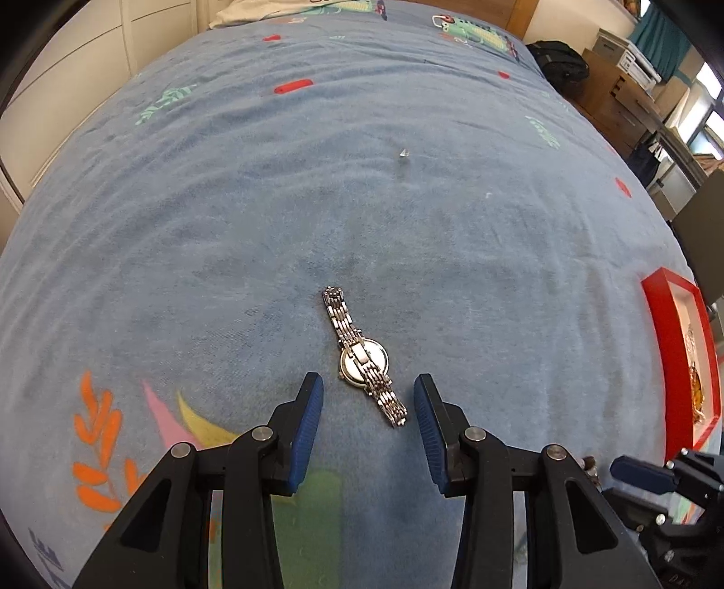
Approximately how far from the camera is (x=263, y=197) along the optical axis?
0.156 m

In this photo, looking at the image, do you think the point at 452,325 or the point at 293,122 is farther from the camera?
the point at 293,122

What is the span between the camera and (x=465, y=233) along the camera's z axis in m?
0.164

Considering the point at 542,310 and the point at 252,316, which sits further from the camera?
the point at 542,310

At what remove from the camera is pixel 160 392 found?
104 mm

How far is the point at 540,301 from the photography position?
15.3 cm

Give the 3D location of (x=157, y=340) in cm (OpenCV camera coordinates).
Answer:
(-10.8, 1.6, 11.2)

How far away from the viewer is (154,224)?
0.137 metres

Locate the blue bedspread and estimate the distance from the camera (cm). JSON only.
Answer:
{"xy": [407, 227], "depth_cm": 16.0}

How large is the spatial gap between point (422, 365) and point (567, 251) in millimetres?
155

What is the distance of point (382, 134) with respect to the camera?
197 millimetres

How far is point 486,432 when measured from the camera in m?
0.076

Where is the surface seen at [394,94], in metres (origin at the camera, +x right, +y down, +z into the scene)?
(0.030, -0.238, 0.241)

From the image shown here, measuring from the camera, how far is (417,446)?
0.379 feet

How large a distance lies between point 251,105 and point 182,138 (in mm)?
75

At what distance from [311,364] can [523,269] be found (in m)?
0.142

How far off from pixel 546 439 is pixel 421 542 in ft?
0.291

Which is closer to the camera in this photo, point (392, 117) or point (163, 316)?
point (163, 316)
